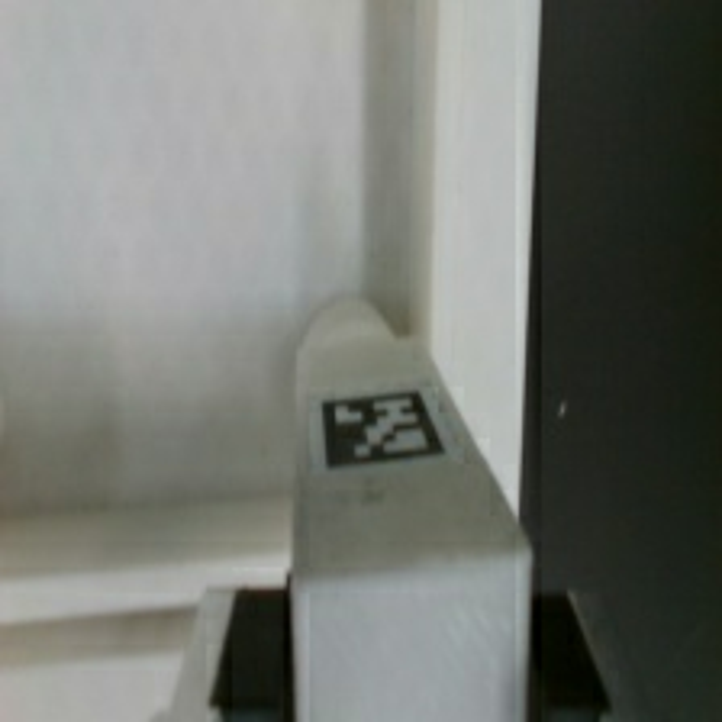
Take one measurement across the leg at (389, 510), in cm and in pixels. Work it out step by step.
Real size ≈ 2.8 cm
Edges: (294, 510), (510, 510)
Size in the image = 510 − 294 = 216 px
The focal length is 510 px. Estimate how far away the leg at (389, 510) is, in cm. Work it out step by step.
Depth = focal length × real size ÷ size in the image = 510 × 2.8 ÷ 216 = 6.6 cm
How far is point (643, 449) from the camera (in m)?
0.181
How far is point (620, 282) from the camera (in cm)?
17.2
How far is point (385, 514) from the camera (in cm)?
6.6
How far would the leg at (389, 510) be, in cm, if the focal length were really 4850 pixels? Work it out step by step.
Depth = focal length × real size ÷ size in the image = 4850 × 2.8 ÷ 216 = 62.9 cm
